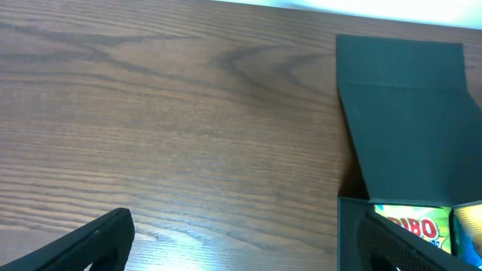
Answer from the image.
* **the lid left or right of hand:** right
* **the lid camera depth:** 33.1 cm
